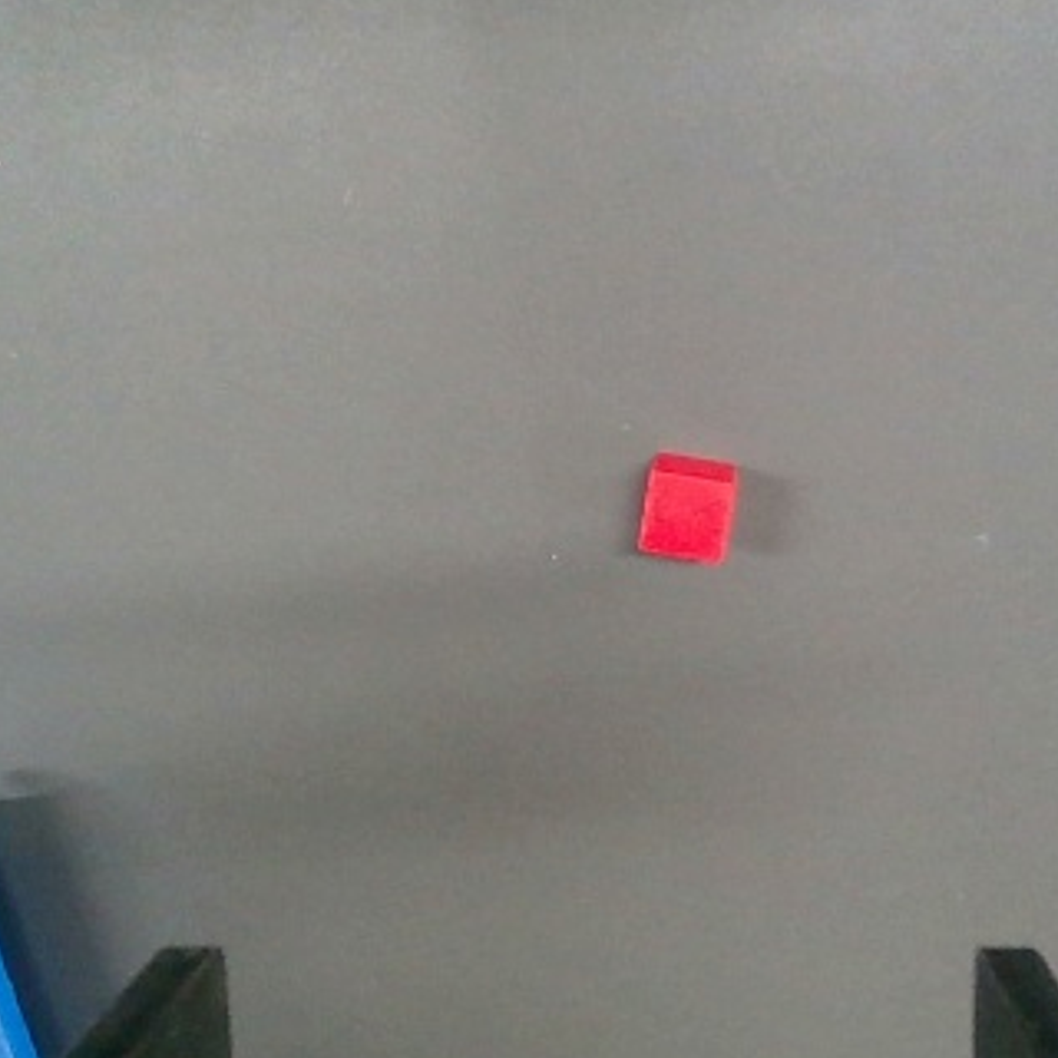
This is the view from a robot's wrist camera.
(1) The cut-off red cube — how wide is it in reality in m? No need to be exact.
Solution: 0.04
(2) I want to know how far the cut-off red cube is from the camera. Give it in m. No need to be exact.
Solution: 0.53
